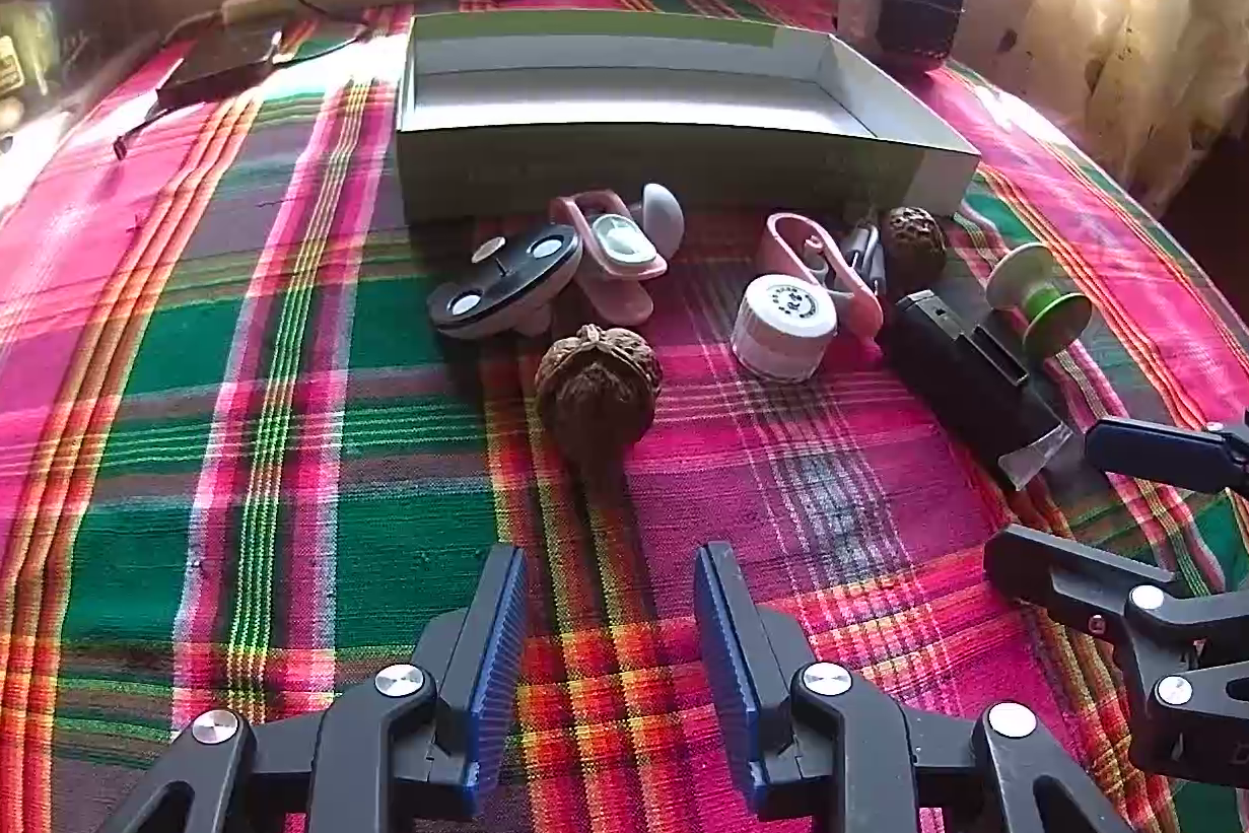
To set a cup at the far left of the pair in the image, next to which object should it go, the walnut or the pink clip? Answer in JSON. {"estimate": "the walnut"}
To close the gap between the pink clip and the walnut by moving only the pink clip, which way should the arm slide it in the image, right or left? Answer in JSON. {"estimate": "left"}
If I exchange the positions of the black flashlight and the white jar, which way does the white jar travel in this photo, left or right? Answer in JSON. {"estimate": "right"}
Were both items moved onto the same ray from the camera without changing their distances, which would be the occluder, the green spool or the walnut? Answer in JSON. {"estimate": "the walnut"}
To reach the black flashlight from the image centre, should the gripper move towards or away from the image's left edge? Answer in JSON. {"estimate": "away from"}
